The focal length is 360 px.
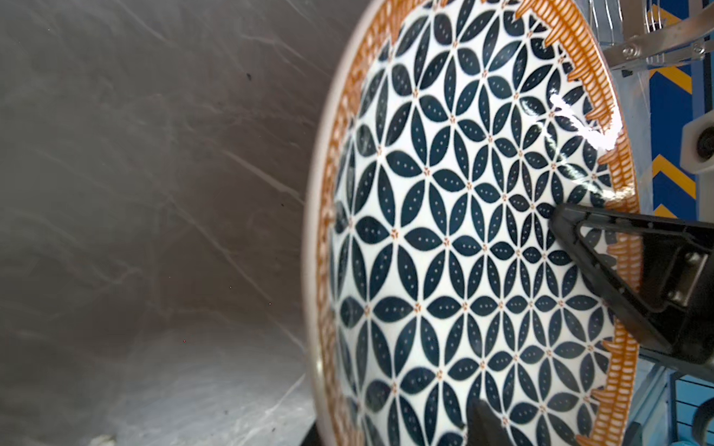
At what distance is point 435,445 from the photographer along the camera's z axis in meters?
0.13

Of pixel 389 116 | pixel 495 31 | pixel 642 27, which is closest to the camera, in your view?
pixel 389 116

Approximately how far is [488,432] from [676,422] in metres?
0.80

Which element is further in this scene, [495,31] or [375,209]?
[495,31]

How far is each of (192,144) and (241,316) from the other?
0.06 metres

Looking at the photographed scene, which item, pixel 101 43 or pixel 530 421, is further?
pixel 530 421

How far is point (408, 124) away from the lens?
0.473ft

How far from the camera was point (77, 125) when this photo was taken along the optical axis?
0.378ft

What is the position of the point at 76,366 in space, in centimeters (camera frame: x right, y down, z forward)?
(-7.7, 3.7, 11.6)

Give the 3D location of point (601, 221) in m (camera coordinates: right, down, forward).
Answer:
(0.131, -0.001, 0.178)

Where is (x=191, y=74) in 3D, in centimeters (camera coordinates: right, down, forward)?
(-5.5, -4.7, 13.2)

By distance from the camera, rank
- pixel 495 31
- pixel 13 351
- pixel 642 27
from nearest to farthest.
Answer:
pixel 13 351
pixel 495 31
pixel 642 27

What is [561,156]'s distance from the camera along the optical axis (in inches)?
7.65

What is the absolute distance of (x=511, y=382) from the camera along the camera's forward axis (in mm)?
170

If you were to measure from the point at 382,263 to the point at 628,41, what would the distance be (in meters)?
0.21

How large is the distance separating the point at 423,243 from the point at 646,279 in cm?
13.1

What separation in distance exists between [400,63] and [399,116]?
0.02 meters

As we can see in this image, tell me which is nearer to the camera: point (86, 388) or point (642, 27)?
point (86, 388)

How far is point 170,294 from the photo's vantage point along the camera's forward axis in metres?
0.13

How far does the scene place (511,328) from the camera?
178mm

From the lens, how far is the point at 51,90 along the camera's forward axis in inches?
4.41

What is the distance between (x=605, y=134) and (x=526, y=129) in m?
0.06

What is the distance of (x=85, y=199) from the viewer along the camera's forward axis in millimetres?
116
